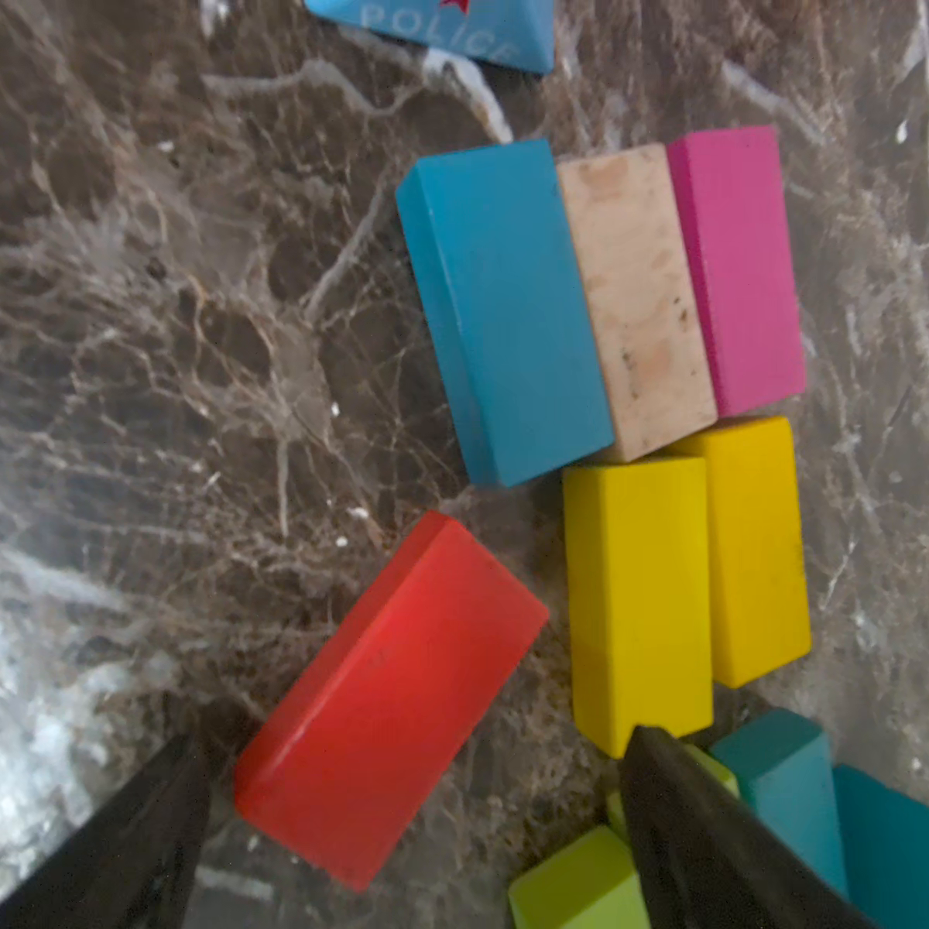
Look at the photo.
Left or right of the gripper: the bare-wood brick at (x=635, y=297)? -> right
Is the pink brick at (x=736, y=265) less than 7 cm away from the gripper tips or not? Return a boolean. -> false
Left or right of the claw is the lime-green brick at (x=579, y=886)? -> right
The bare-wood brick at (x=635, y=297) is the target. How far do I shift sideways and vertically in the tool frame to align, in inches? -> 1.8 in to the right / 2.6 in up
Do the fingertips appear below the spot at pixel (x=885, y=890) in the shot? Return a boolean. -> false
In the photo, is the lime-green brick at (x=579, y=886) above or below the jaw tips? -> below
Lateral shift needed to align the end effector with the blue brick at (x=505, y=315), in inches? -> 0.6 in to the right
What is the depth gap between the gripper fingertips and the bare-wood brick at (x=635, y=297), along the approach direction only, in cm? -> about 5.3 cm
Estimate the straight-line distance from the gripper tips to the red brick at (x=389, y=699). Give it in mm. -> about 12 mm
